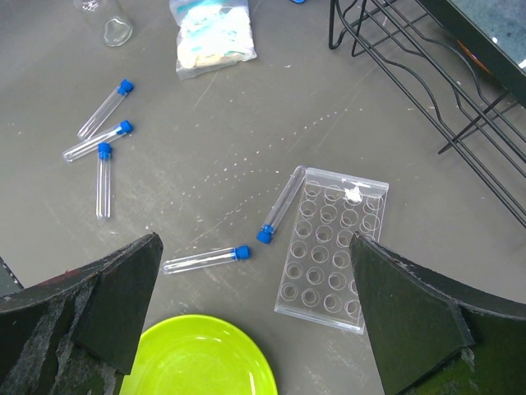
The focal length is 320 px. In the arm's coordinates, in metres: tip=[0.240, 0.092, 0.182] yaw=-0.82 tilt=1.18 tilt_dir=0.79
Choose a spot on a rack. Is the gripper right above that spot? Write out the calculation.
Rack: pixel (488, 151)
Spot straight below the gripper: (271, 273)
Error right in the image: about 0.221 m
Error up in the image: about 0.118 m
Image right, in the arm's axes = (cos(yaw), sin(yaw)) = (cos(-0.82), sin(-0.82)) = (0.682, -0.731)
Image up, in the arm's axes = (-sin(yaw), cos(yaw)) = (0.731, 0.682)
Move = error right * image right + error up * image up = 0.221 * (0.682, -0.731) + 0.118 * (0.731, 0.682) = (0.237, -0.081) m
Goal = tip + move = (0.240, 0.092) + (0.237, -0.081) = (0.477, 0.011) m
Length of the move = sqrt(0.237^2 + (-0.081)^2) = 0.250 m
Lined up (within 0.02 m)? 0.250 >= 0.02, so no
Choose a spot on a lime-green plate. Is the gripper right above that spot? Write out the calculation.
Lime-green plate: pixel (189, 354)
Spot straight below the gripper: (271, 273)
Error right in the image: about -0.076 m
Error up in the image: about -0.074 m
Image right, in the arm's axes = (cos(yaw), sin(yaw)) = (cos(-0.82), sin(-0.82)) = (0.682, -0.731)
Image up, in the arm's axes = (-sin(yaw), cos(yaw)) = (0.731, 0.682)
Move = error right * image right + error up * image up = -0.076 * (0.682, -0.731) + (-0.074) * (0.731, 0.682) = (-0.106, 0.005) m
Goal = tip + move = (0.240, 0.092) + (-0.106, 0.005) = (0.134, 0.097) m
Length of the move = sqrt((-0.106)^2 + 0.005^2) = 0.106 m
Lined up (within 0.02 m)? 0.106 >= 0.02, so no
